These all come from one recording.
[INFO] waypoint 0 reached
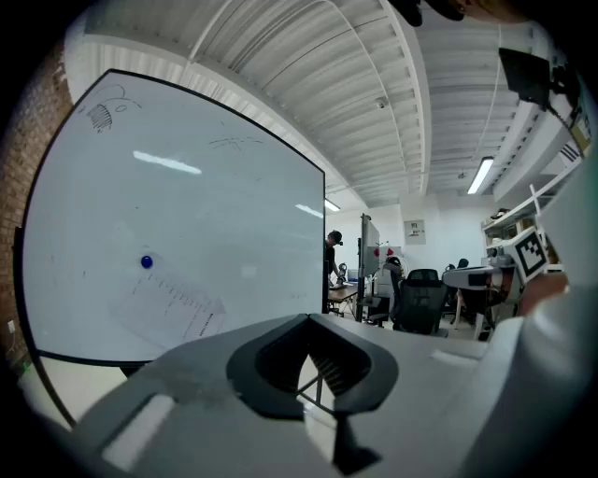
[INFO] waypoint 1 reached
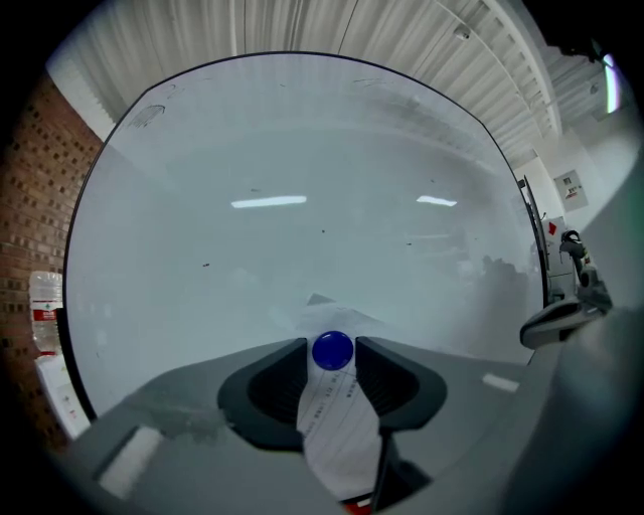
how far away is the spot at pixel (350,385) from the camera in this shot 10.0 centimeters.
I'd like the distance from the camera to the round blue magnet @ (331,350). 9.7 centimeters.
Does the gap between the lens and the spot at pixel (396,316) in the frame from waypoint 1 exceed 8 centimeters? Yes.
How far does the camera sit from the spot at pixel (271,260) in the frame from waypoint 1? 10.9 centimeters.
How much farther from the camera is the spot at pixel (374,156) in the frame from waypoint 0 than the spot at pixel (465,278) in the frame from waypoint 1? 177.5 centimeters.
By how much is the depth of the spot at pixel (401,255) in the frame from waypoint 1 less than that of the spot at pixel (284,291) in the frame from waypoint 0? 42.3 centimeters.
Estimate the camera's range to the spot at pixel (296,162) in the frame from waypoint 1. 12.7 centimeters.
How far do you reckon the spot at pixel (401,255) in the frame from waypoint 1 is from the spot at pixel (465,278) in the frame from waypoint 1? 9.7 centimeters.
